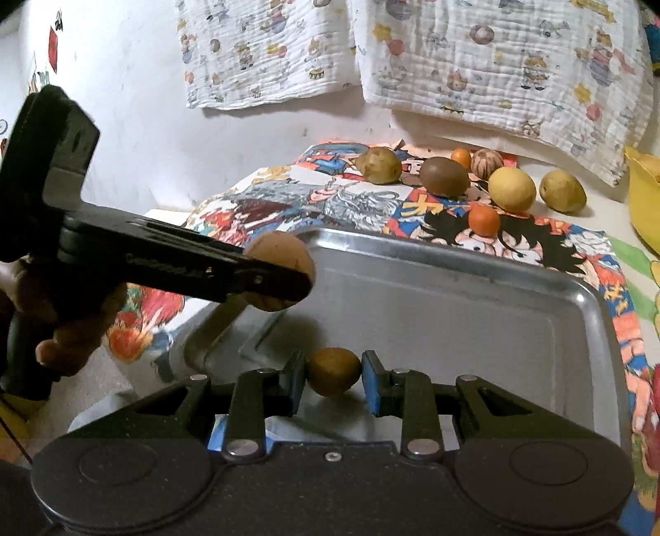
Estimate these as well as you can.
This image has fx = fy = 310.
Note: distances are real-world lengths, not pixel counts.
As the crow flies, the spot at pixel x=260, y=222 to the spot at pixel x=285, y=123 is 37.7 cm.
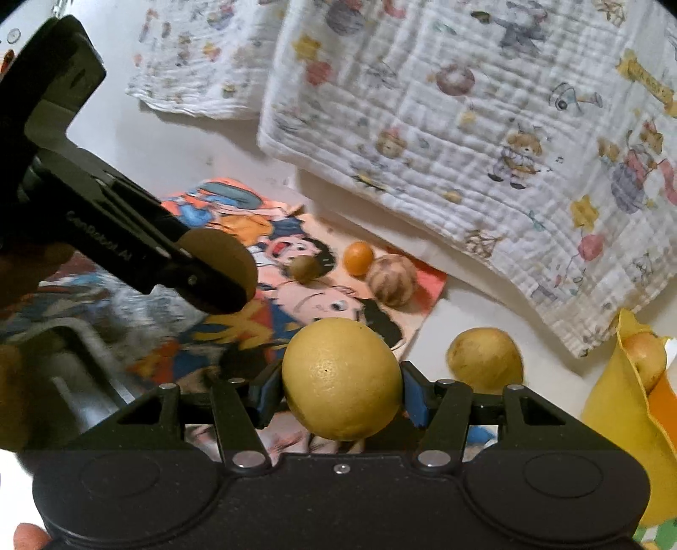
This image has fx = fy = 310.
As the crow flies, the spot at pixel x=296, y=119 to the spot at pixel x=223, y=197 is 17.3 cm.
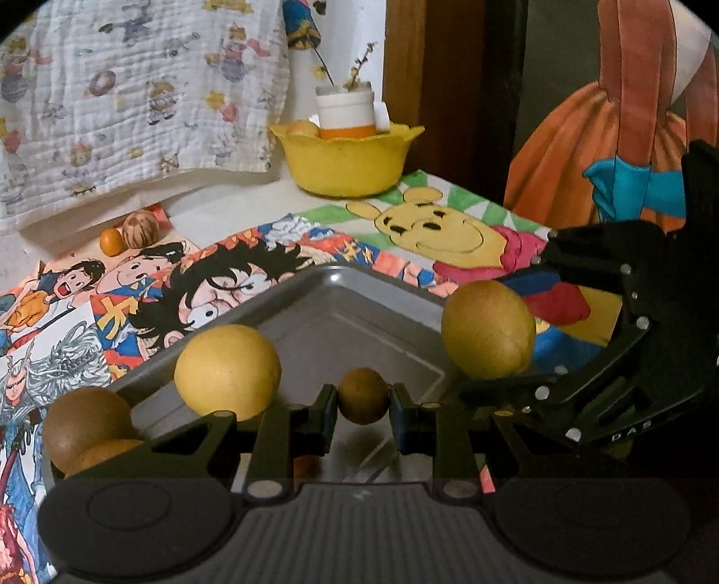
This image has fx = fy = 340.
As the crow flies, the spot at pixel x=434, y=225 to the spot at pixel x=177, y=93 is 38.4 cm.
